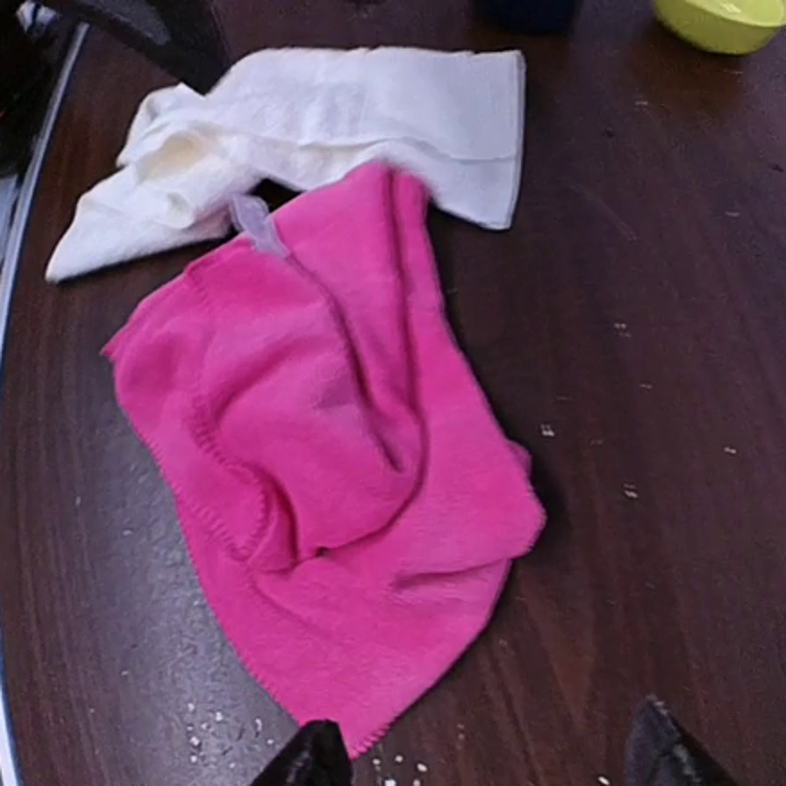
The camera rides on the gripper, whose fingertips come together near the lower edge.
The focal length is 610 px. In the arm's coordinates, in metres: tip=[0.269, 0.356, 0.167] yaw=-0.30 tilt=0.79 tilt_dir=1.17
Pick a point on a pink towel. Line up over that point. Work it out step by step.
Pink towel: at (357, 505)
Where the gripper would land: (451, 692)
Gap right in the picture: about -0.036 m
Gap up in the picture: about 0.070 m
Picture right, in the arm's axes = (cos(yaw), sin(yaw)) = (cos(-0.30), sin(-0.30)) = (0.955, -0.296)
Picture up, in the arm's axes = (-sin(yaw), cos(yaw)) = (0.296, 0.955)
Move = gap right * picture right + gap up * picture up = -0.036 * (0.955, -0.296) + 0.070 * (0.296, 0.955) = (-0.014, 0.078) m
New position = tip + move = (0.269, 0.356) + (-0.014, 0.078) = (0.255, 0.434) m
Length of the move = sqrt((-0.014)^2 + 0.078^2) = 0.079 m
Lined up to begin with (within 0.02 m)? 0.079 >= 0.02, so no
